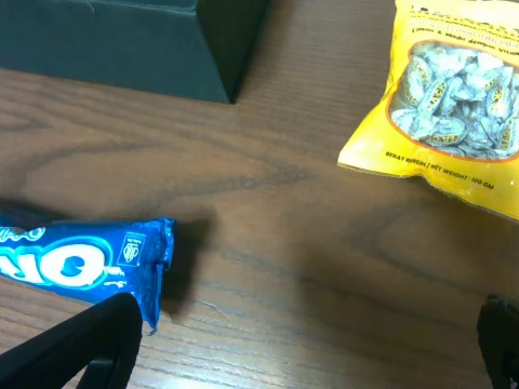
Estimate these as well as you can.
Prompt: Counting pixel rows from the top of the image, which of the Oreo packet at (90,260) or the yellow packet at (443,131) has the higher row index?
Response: the Oreo packet

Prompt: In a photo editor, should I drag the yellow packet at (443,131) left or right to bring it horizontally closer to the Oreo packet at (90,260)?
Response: left

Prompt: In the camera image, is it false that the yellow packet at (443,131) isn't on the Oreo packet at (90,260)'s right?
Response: yes

